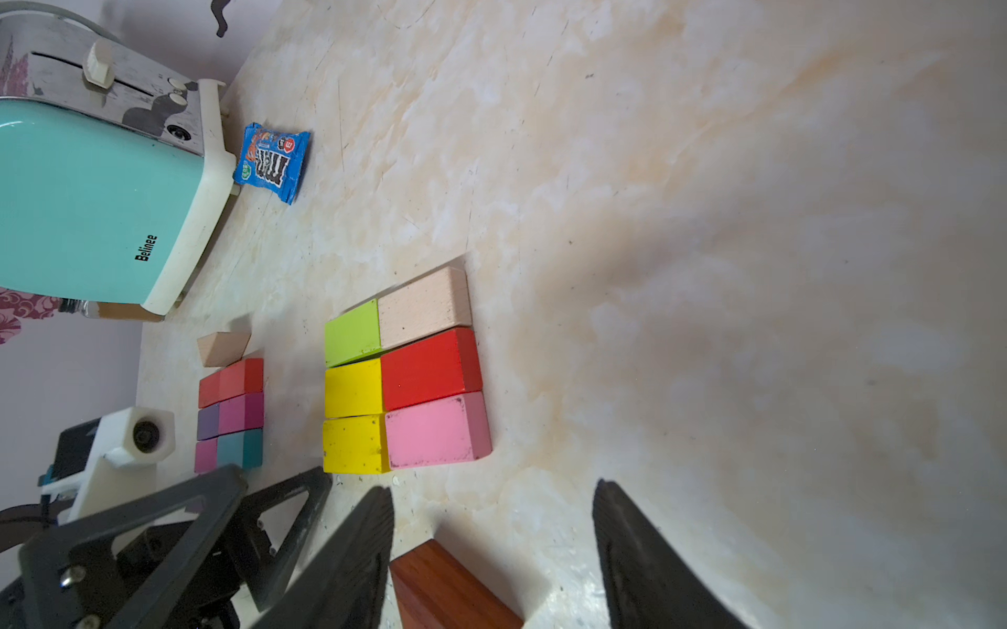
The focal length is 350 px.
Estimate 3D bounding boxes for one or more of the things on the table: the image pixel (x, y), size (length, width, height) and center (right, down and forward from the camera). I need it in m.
pink block: [454, 429]; [0.062, 0.029, 0.015]; [-0.033, 0.057, 0.187] m

